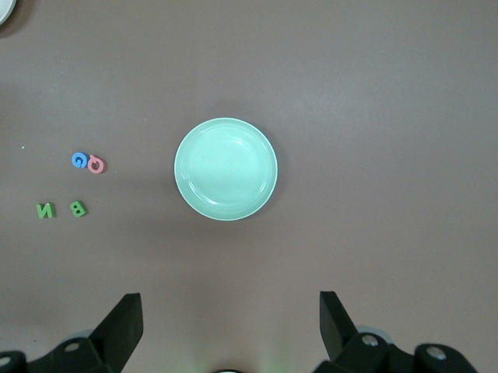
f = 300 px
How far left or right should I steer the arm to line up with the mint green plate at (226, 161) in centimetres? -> left: 3.4
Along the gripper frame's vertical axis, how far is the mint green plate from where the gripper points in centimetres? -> up: 6.1
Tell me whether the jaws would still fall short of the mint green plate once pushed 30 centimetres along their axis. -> yes
